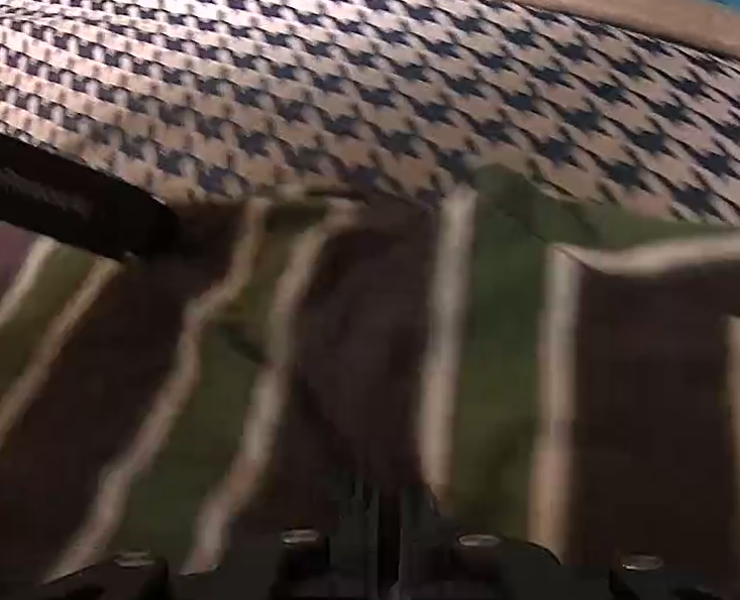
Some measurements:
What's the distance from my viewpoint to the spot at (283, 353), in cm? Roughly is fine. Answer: 18 centimetres.
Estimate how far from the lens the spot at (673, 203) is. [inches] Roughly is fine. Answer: 9 inches.
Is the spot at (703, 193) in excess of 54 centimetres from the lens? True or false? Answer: False.
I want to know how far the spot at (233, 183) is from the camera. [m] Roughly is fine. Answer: 0.26 metres.
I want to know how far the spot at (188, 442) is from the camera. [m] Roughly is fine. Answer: 0.18 metres.
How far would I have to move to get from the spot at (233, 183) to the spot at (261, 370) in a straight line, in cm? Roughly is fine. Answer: 10 centimetres.
